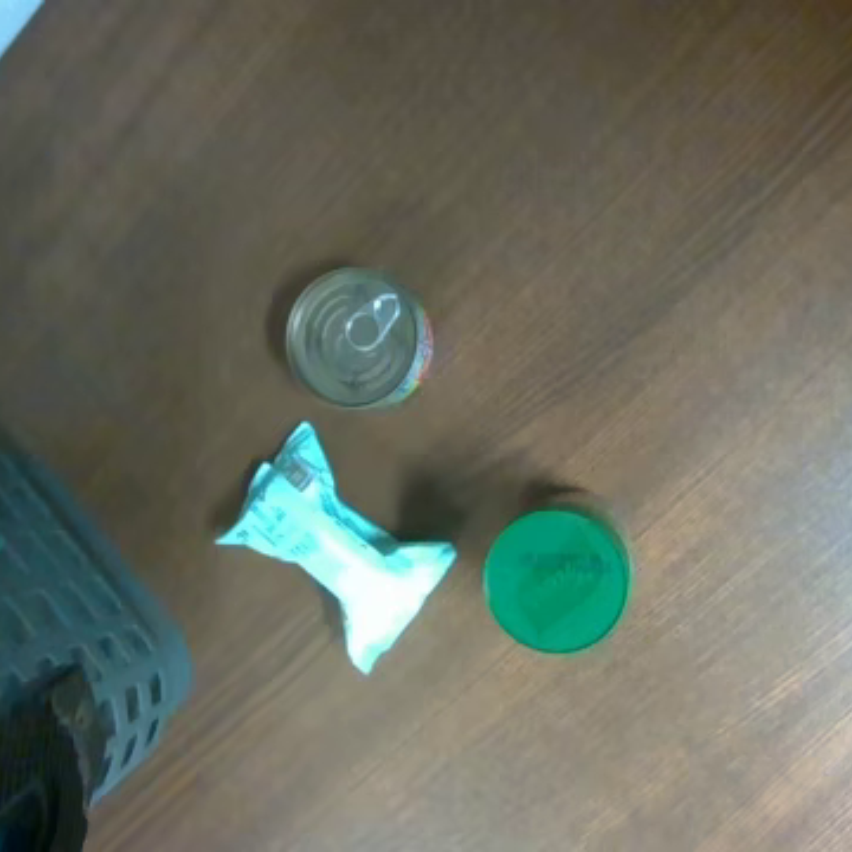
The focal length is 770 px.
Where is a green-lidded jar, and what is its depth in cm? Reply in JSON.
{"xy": [559, 554], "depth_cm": 34.6}
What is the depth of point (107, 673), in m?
0.39
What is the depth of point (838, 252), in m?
0.40
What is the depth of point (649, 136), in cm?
41.5
